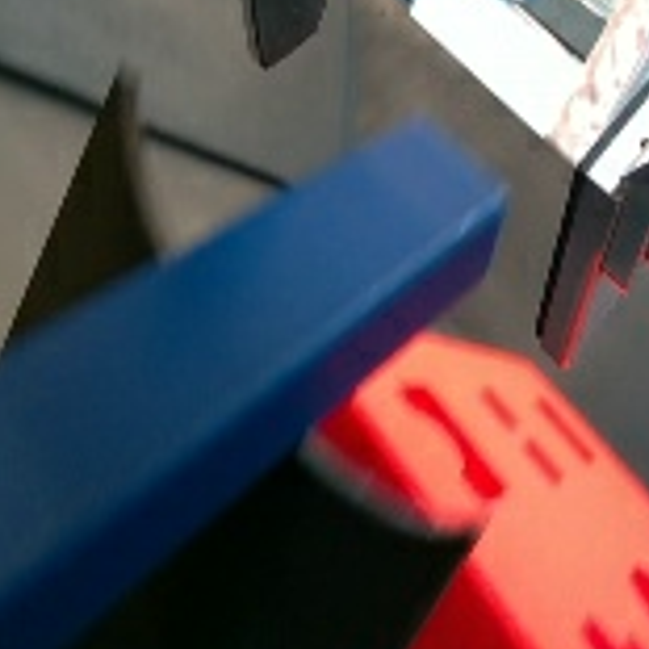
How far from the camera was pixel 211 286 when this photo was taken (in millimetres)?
125

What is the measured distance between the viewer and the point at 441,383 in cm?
25.2

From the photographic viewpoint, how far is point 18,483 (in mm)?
100

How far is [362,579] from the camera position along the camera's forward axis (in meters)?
0.124

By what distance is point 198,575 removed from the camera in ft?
0.474

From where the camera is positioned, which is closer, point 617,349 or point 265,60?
point 265,60

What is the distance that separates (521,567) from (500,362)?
0.168m

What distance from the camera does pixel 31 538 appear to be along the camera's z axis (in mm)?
96

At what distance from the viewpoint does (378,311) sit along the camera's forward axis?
13.0 centimetres

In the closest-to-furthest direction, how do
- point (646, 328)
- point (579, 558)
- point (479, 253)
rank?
point (479, 253) < point (579, 558) < point (646, 328)

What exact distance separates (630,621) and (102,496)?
0.177 metres

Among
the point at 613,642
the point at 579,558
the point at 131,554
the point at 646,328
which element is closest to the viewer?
the point at 131,554

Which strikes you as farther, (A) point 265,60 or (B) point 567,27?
(B) point 567,27

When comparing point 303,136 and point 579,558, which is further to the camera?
point 303,136

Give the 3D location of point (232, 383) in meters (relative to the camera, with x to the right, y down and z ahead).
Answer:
(-0.015, 0.007, 0.113)

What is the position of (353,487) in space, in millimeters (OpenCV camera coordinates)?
(6, 24, 128)

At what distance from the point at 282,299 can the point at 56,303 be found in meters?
0.077

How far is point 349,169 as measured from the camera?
0.150 metres

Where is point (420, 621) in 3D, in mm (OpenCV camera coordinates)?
(18, 41, 121)

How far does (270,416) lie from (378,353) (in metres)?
0.029

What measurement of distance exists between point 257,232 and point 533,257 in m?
0.446

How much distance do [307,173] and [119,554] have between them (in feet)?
1.487

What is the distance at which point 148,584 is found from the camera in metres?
0.152
